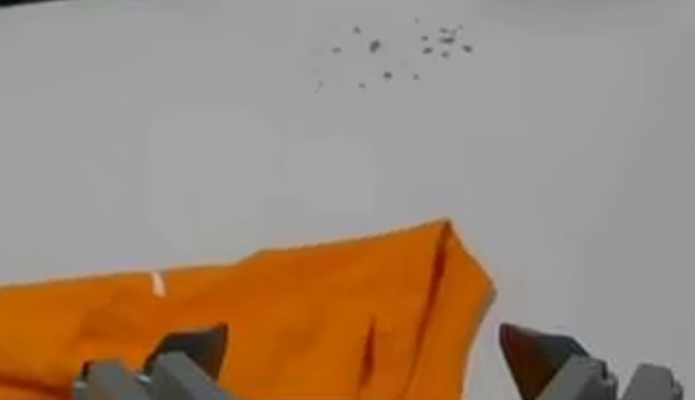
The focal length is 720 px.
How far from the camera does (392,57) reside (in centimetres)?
52.9

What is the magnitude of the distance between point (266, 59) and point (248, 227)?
184 mm

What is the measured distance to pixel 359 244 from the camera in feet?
1.28

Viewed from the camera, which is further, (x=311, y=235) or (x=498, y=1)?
(x=498, y=1)

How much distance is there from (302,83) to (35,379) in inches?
10.64

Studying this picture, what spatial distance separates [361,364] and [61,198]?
9.45 inches

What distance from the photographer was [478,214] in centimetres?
39.7

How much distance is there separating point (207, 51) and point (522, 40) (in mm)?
247

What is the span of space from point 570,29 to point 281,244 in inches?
10.90

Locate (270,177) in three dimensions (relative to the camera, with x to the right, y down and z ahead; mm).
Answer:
(-48, -14, 446)

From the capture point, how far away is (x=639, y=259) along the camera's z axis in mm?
359

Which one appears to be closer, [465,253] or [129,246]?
[465,253]

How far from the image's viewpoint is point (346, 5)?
600 mm

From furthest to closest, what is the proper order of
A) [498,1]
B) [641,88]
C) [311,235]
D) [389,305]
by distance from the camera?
[498,1] > [641,88] > [311,235] > [389,305]

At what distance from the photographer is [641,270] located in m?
0.35

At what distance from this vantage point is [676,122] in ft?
1.41

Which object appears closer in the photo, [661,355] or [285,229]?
[661,355]

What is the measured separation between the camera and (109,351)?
0.36m

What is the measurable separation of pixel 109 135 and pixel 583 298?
1.100 feet

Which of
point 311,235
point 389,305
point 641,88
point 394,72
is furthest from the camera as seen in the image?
point 394,72

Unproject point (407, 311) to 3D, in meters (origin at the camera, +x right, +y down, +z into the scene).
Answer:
(0.029, 0.054, 0.351)

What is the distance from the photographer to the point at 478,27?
21.38 inches

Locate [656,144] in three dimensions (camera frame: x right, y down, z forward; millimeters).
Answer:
(179, -32, 419)
